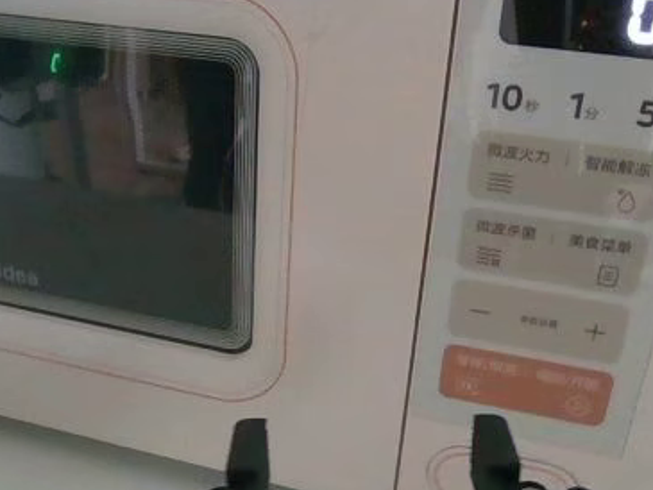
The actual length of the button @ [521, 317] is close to 0.058 metres.
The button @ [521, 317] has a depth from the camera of 0.242 metres.
